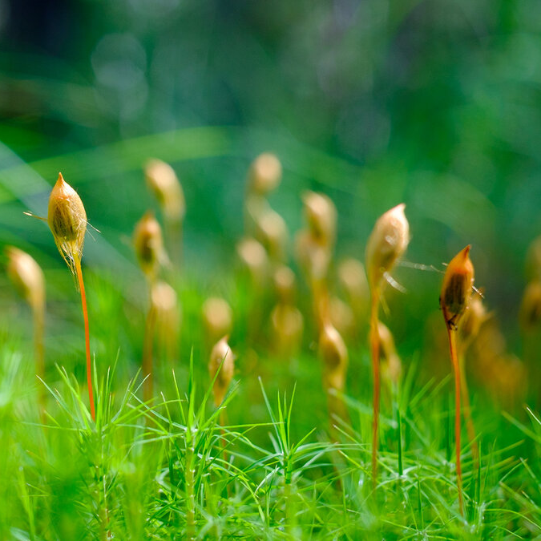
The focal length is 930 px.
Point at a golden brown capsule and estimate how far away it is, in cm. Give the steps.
Position in the image: (67, 221)
Edges: (60, 173), (76, 278)
Span in pixels = √((76 − 60)² + (278 − 173)²) = 106 px
True span ≈ 1.1 cm
Depth = focal length × true span / span in pixels = 930 × 1.1 / 106 = 9.7 cm
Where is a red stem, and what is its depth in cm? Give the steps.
Position in the image: (458, 414)
Edges: (444, 310), (463, 516)
Span in pixels = √((463 − 444)² + (516 − 310)²) = 207 px
True span ≈ 2.2 cm
Depth = focal length × true span / span in pixels = 930 × 2.2 / 207 = 9.9 cm
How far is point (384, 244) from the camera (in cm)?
10.0
